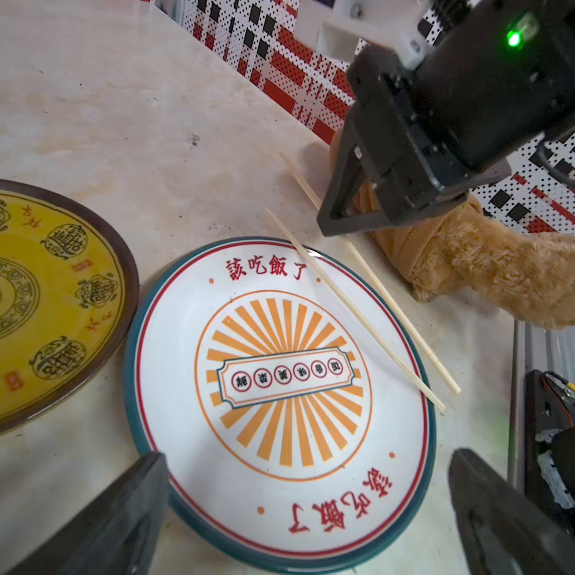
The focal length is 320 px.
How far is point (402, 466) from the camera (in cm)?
19.7
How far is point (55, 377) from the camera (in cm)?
15.9
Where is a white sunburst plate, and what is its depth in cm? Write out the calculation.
Location: (190, 447)
Endpoints: (139, 314), (423, 499)
Size in the image = √((423 - 139)² + (499 - 314)²) = 339 px
True size ≈ 18.5 cm
Distance = focal length × true size / size in the image = 320 × 18.5 / 339 = 17.5 cm
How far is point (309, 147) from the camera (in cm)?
44.1
